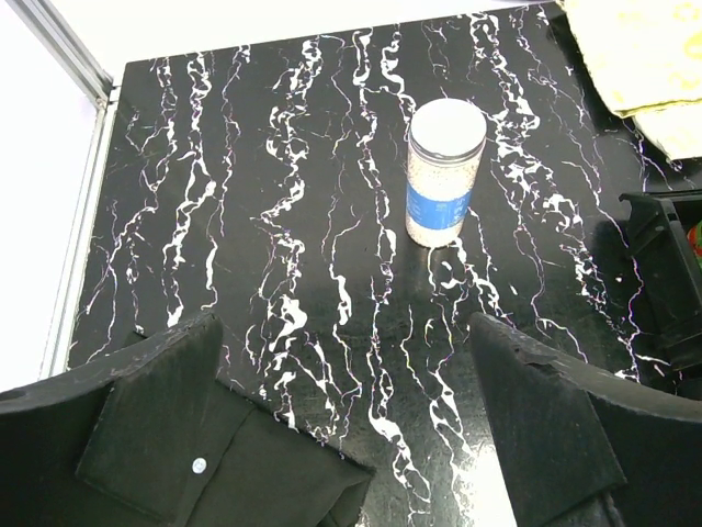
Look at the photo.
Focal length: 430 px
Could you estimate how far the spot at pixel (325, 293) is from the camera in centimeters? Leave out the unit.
44
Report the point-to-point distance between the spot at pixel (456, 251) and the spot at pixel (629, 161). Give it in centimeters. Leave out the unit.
22
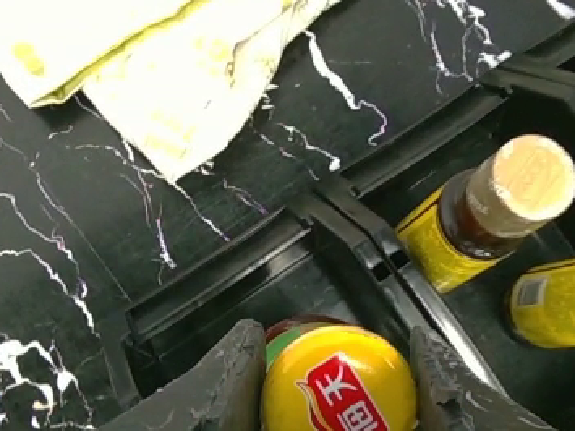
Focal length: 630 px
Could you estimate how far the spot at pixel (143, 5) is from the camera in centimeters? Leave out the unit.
35
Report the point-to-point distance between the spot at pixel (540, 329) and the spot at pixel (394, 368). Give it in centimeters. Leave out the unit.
19
